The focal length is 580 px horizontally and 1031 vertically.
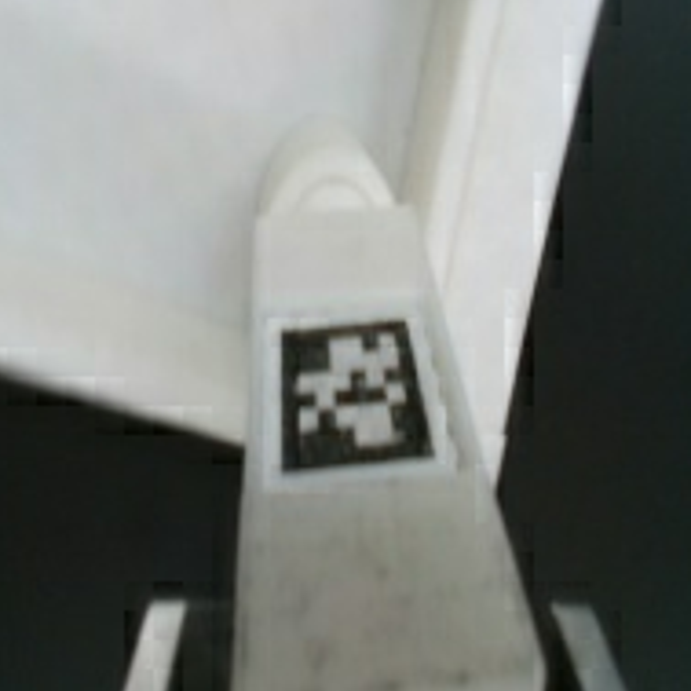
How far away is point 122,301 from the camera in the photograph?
14.4 centimetres

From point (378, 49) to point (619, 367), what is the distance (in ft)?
0.307

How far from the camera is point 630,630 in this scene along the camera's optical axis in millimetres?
198

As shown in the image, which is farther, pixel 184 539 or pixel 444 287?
pixel 184 539

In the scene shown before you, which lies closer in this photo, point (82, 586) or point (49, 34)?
point (49, 34)

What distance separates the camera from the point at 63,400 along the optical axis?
153mm

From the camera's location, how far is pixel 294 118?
146 mm

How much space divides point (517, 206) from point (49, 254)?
0.113m

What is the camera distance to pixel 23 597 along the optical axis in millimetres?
161

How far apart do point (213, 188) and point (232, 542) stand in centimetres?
5.9

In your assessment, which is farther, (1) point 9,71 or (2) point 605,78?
(2) point 605,78

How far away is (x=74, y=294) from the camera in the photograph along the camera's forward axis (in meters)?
0.138

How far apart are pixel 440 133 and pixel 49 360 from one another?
8.9 cm

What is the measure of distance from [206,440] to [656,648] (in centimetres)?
15.7

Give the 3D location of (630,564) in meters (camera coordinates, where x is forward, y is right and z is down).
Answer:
(0.192, 0.094, 0.041)

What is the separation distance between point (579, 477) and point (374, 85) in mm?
96

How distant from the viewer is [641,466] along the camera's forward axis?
18.6 cm

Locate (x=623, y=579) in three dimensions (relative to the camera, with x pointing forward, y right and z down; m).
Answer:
(0.193, 0.091, 0.043)

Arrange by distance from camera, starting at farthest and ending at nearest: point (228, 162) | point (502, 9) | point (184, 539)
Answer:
1. point (184, 539)
2. point (228, 162)
3. point (502, 9)

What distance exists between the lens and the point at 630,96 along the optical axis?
0.162m

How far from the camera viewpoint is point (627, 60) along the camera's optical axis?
0.160 m

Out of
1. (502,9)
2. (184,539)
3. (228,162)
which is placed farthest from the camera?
(184,539)

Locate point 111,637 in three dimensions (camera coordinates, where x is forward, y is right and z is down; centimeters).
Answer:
(16.8, -6.8, 4.8)
